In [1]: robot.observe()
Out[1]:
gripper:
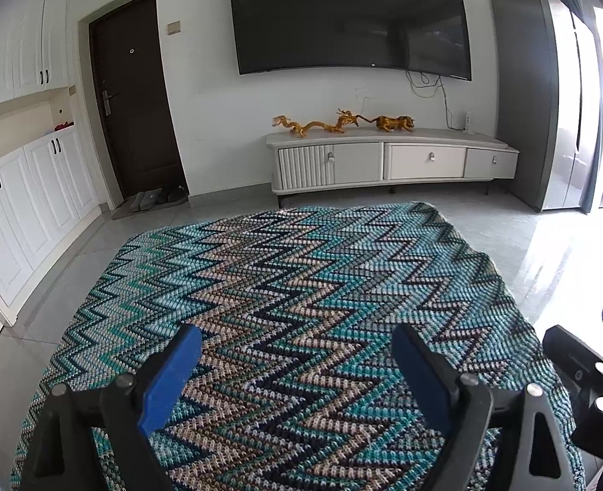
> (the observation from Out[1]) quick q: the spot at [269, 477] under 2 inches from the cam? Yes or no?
no
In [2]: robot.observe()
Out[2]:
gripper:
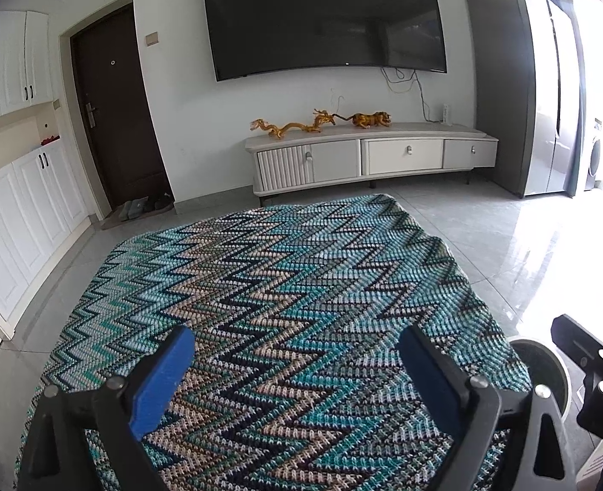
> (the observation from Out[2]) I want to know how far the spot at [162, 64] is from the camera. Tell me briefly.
45.6 inches, roughly.
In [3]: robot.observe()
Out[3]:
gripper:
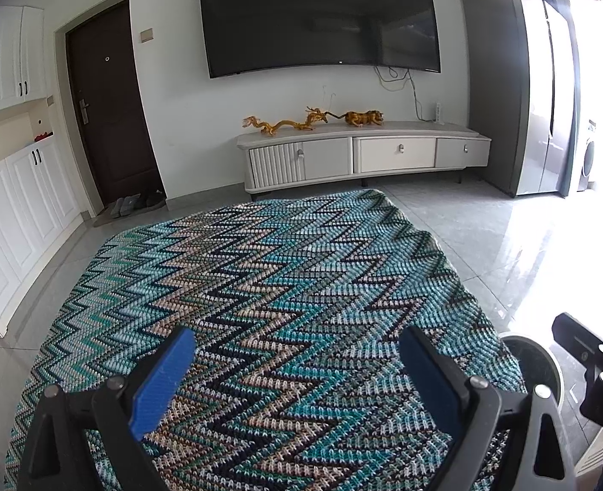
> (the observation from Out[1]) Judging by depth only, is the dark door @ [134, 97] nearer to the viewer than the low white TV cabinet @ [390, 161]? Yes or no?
no
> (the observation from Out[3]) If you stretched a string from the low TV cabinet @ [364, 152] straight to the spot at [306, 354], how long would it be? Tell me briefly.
That's roughly 56.5 inches.
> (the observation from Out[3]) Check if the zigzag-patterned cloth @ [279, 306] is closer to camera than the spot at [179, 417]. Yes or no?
no
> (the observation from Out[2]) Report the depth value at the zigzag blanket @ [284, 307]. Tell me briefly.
The camera is 11.2 inches from the zigzag blanket @ [284, 307].
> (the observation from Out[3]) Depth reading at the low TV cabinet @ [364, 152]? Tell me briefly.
Maybe 57.1 inches.
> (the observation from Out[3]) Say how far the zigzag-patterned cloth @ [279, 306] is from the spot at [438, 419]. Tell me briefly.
8.7 inches
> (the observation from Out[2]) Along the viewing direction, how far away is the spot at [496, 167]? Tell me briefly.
It's roughly 62.8 inches from the lens.
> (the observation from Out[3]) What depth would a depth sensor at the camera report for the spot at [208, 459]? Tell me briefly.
Roughly 5.5 inches.
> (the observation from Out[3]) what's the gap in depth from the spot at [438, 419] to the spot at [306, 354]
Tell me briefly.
About 6.2 inches.
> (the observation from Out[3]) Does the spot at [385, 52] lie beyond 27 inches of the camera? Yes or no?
yes
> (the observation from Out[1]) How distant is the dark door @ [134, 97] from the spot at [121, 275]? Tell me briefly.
Around 88.0 inches.
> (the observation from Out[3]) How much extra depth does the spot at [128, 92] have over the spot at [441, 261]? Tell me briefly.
My estimate is 51.2 inches.
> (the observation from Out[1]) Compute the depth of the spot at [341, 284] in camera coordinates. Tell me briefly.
Somewhere near 11.5 inches.
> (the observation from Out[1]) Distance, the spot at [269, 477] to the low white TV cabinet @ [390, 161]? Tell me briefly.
Somewhere around 59.5 inches.
